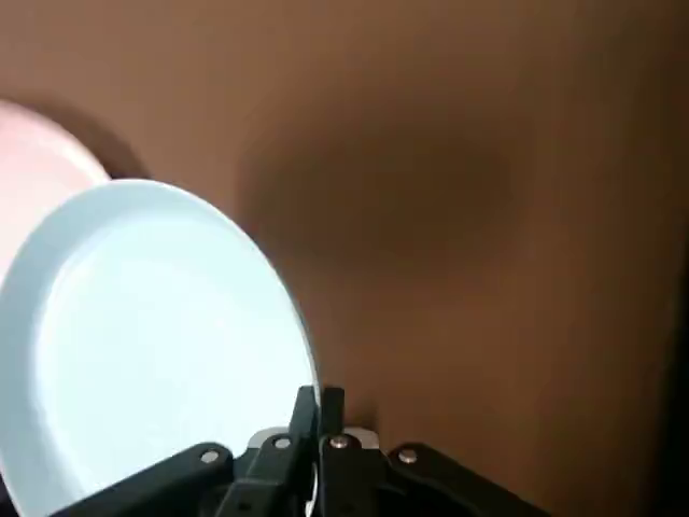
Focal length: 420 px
(1) What's the camera depth reading for the point at (486, 404)? In mm, please. Roughly is fine.
Solution: approximately 419 mm
(2) Which is farther from the spot the photo was taken from, the point at (670, 91) or the point at (173, 119)?
Solution: the point at (670, 91)
(3) the point at (303, 421) further from lens than the point at (134, 453)
Write 1 for yes and 0 for no.
Solution: 0
(4) What's the distance from my viewpoint to the point at (322, 325)? In mm, please. Roughly is fine.
Solution: approximately 370 mm
(5) What distance separates the point at (336, 274) from the camera? In mm, please. Roughly is fine.
Solution: approximately 362 mm
(6) Determine the distance from the point at (486, 404) to the point at (303, 421). In mm, please. Roughly is fine.
Solution: approximately 349 mm
(7) What's the as-the-crow-flies distance from the point at (134, 453) to the point at (322, 325)? In mm, please. Roughly is fine.
Solution: approximately 195 mm
